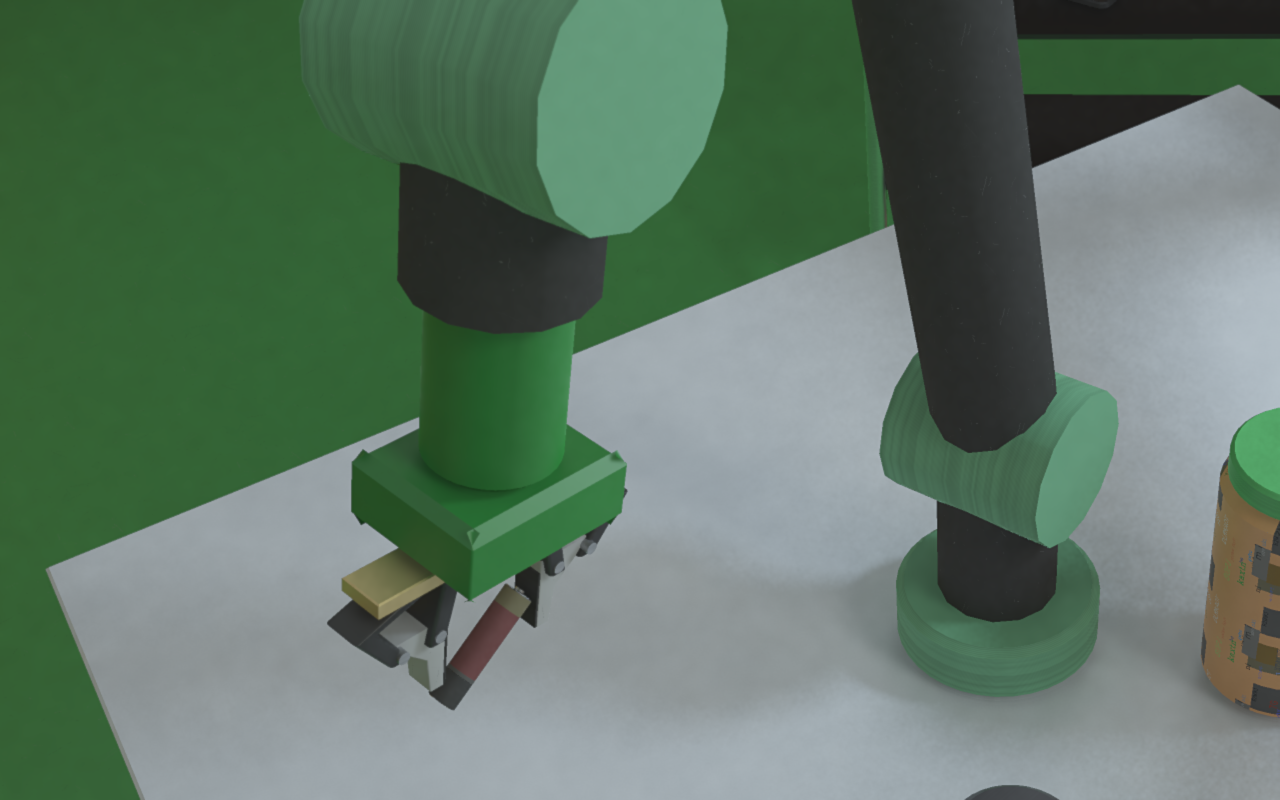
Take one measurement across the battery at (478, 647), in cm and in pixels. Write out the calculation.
Physical size ≈ 4.5 cm
Edges: (440, 702), (520, 588)
Size in pixels = √((520 - 440)² + (702 - 588)²) = 139 px
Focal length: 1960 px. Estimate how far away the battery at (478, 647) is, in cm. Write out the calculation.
Distance = focal length · physical size / size in pixels = 1960 · 4.5 / 139 = 63.5 cm
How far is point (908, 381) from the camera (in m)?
0.916
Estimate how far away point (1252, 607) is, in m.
0.903
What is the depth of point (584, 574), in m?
1.072
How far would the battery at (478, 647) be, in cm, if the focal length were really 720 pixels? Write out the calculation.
Distance = focal length · physical size / size in pixels = 720 · 4.5 / 139 = 23.3 cm
